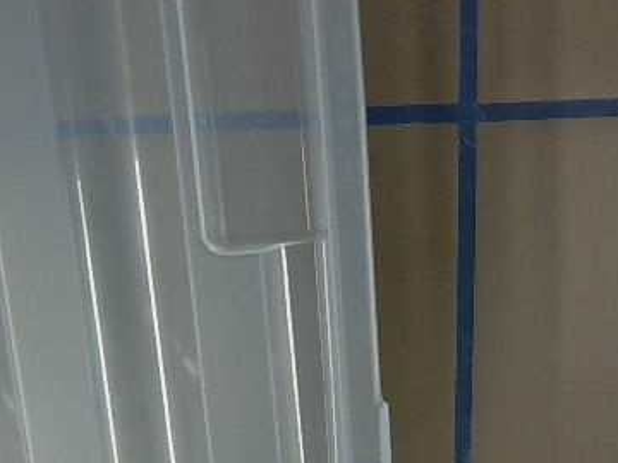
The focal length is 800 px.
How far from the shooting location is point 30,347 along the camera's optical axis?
1.459 feet

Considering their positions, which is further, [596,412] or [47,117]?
[596,412]

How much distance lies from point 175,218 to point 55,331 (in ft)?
0.310

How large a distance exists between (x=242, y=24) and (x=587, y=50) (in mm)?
186

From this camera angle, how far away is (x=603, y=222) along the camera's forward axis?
0.460 metres

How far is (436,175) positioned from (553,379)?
0.142 m

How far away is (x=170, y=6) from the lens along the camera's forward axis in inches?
16.71

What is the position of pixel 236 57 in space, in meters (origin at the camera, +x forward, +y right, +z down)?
(0.430, -0.039, -0.092)

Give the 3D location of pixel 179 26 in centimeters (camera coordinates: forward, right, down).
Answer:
(42.6, -6.8, -10.8)

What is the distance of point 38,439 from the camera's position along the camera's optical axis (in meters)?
0.453

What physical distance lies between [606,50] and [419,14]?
0.104m

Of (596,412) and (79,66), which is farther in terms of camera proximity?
(596,412)

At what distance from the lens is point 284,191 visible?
17.44 inches

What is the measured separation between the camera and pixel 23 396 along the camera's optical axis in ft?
1.473

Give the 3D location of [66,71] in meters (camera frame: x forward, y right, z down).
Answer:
(0.424, -0.129, -0.085)

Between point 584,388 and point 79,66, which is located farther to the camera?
point 584,388

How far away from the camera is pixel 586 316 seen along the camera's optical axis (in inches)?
18.43

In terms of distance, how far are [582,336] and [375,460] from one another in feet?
0.821

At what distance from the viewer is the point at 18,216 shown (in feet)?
1.421

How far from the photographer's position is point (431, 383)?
0.467m

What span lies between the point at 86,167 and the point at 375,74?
0.164 meters
